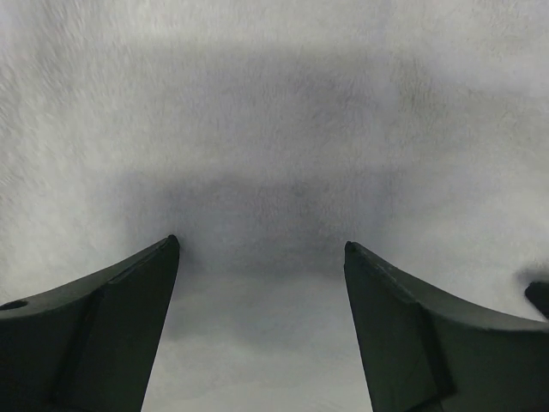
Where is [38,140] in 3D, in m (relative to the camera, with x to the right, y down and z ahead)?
(-0.090, -0.026, 0.127)

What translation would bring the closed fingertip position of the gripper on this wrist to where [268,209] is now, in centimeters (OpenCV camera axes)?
(0.4, -1.7, 0.8)

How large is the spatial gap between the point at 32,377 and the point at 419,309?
0.267ft

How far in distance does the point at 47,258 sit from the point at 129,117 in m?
0.073

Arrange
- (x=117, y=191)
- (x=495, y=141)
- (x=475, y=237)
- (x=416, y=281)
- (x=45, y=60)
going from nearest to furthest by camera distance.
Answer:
1. (x=416, y=281)
2. (x=45, y=60)
3. (x=117, y=191)
4. (x=495, y=141)
5. (x=475, y=237)

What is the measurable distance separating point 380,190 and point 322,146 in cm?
3.9

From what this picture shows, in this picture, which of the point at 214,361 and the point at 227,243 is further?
the point at 214,361

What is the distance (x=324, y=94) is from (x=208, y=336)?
135mm

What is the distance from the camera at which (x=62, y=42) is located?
117 millimetres

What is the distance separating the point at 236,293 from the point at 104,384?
0.288 ft

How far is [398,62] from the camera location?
14.3cm

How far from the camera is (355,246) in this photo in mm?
138

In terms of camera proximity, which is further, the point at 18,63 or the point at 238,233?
the point at 238,233

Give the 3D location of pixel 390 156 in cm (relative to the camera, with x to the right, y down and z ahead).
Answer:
(5.6, -2.5, 16.0)

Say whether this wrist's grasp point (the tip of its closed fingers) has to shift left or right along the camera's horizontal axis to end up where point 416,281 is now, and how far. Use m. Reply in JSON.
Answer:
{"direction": "right", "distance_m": 0.048}

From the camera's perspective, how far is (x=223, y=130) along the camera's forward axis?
0.456ft

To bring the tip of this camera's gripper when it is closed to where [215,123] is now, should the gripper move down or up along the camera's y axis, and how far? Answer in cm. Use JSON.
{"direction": "up", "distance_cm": 5.2}

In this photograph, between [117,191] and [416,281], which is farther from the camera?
[117,191]

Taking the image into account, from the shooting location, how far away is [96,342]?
84 mm

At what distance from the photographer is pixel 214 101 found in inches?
5.27

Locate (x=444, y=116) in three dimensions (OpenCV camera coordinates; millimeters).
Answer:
(81, -43, 157)

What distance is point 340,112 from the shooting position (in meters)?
0.146

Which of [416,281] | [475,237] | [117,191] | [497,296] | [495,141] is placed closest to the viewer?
[416,281]

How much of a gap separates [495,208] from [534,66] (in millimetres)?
73

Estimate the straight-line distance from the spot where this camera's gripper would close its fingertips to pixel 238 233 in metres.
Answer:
0.016

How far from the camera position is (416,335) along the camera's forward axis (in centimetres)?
7.6

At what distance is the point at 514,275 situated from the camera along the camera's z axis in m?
0.210
